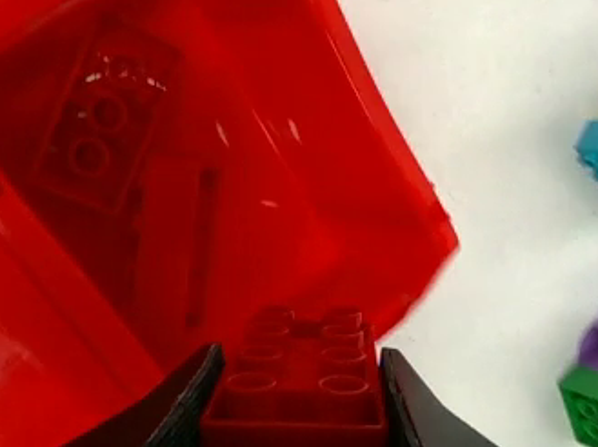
Question: What's the depth to the red tray @ [386, 133]? Round it. Tell me briefly.
Answer: Approximately 23 cm.

Question: Give an estimate of the distance between pixel [82, 324] and the red lego @ [297, 402]. Round it. Tell me briefly.
Answer: Around 10 cm, point to point.

Question: Distance to pixel [566, 435] exceeds distance to pixel [368, 278] by how much? Round it. Answer in a sentence.
Answer: Pixel [566, 435] is 11 cm farther back.

Question: Work out how far the red tray @ [386, 133] is from pixel [473, 438]. Round it. Answer in a sentence.
Answer: I get 15 cm.

Question: the depth at the red lego @ [297, 402]? Round it. Tell me briefly.
Answer: Around 12 cm.

Question: Which has the larger distance to the camera, pixel [124, 40] or pixel [497, 280]? Tell me briefly.
Answer: Probably pixel [497, 280].

Question: Judging by depth only, is pixel [249, 440] nearer to the viewer than pixel [82, 324]?
Answer: yes

Question: So how far is pixel [497, 280] from pixel [566, 435]? Round it. Answer in a sentence.
Answer: The distance is about 12 cm.

